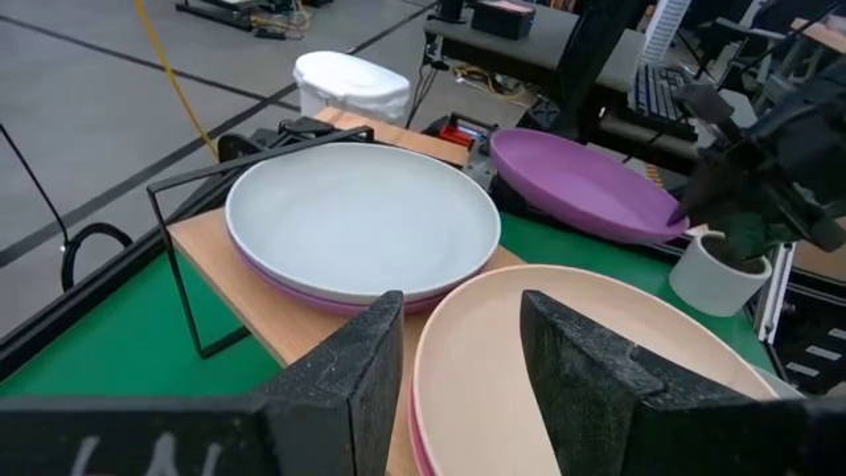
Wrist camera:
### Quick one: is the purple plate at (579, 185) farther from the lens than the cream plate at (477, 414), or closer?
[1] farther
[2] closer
1

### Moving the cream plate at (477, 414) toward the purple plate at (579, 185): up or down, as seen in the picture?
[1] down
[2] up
2

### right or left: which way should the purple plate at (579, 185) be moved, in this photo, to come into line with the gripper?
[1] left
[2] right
1

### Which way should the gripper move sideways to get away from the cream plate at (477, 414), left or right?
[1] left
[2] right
1

